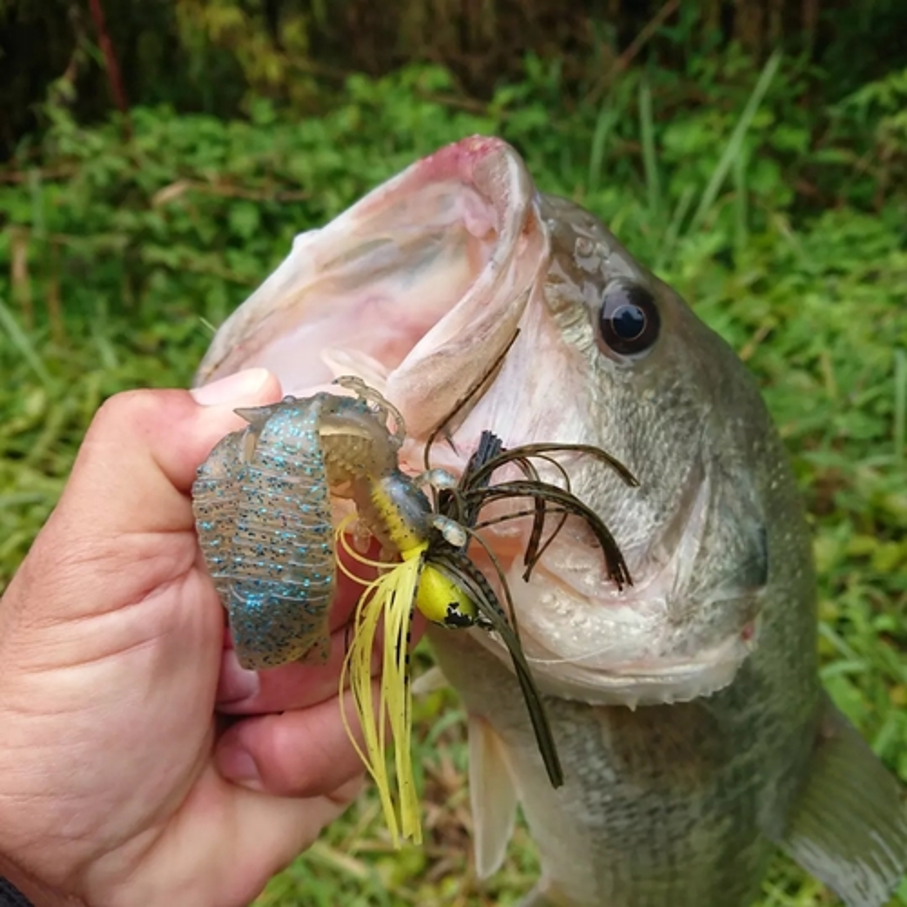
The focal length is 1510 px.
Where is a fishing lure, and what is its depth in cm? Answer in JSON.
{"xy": [407, 525], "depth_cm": 32.3}
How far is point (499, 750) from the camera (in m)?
0.446
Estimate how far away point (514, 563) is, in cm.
36.5
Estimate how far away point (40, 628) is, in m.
0.368
